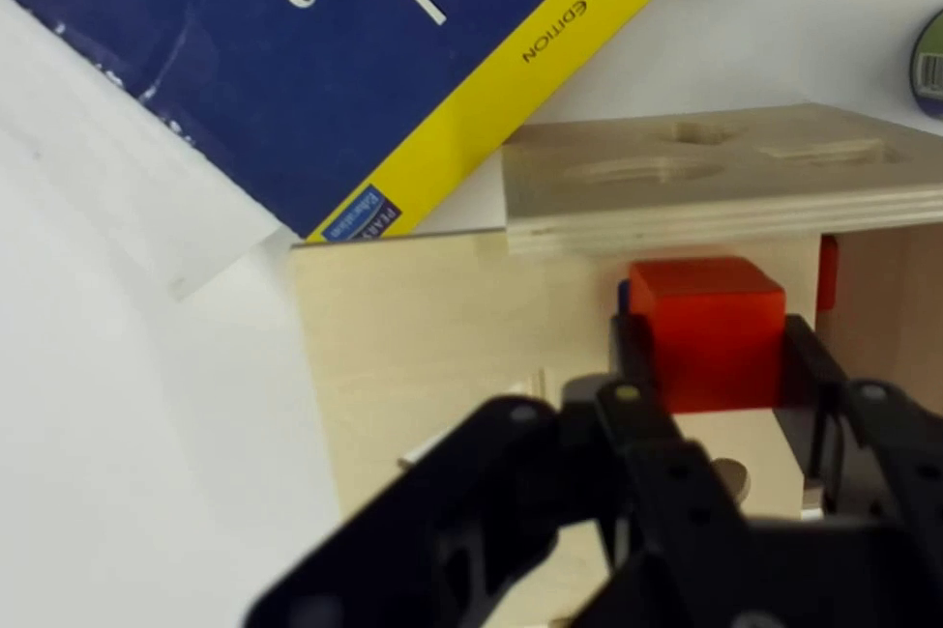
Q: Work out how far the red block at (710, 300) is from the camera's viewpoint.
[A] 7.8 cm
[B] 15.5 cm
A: B
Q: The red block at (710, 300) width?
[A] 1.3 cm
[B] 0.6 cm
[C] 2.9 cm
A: C
